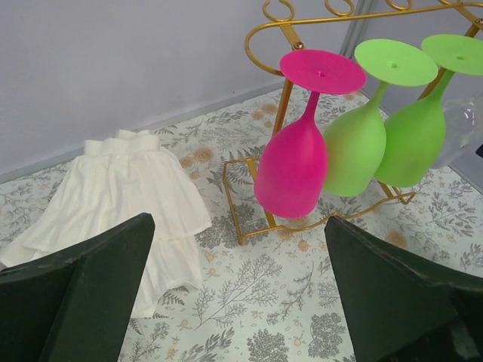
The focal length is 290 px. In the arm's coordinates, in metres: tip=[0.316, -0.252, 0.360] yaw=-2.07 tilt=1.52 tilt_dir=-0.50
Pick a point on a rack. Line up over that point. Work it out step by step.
Rack: pixel (285, 24)
Spot straight below the gripper: (218, 338)
Offset right in the image: about 0.048 m
Offset up in the image: about 0.235 m
Image right, in the arm's axes = (cos(yaw), sin(yaw)) = (cos(-2.07), sin(-2.07)) = (-0.479, -0.878)
Image up, in the arm's axes = (-sin(yaw), cos(yaw)) = (0.878, -0.479)
Move = offset right * image right + offset up * image up = 0.048 * (-0.479, -0.878) + 0.235 * (0.878, -0.479) = (0.183, -0.155) m
Goal = tip + move = (0.316, -0.252) + (0.183, -0.155) = (0.499, -0.407) m
Distance to move = sqrt(0.183^2 + (-0.155)^2) = 0.240 m
Lined up already (within 0.02 m)? 0.240 >= 0.02, so no
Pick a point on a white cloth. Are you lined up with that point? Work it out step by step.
White cloth: pixel (126, 176)
Spot straight below the gripper: (218, 338)
Offset right in the image: about -0.175 m
Offset up in the image: about 0.245 m
Image right, in the arm's axes = (cos(yaw), sin(yaw)) = (cos(-2.07), sin(-2.07)) = (-0.479, -0.878)
Image up, in the arm's axes = (-sin(yaw), cos(yaw)) = (0.878, -0.479)
Move = offset right * image right + offset up * image up = -0.175 * (-0.479, -0.878) + 0.245 * (0.878, -0.479) = (0.299, 0.036) m
Goal = tip + move = (0.316, -0.252) + (0.299, 0.036) = (0.615, -0.216) m
Distance to move = sqrt(0.299^2 + 0.036^2) = 0.301 m
Lined up (within 0.02 m)? 0.301 >= 0.02, so no
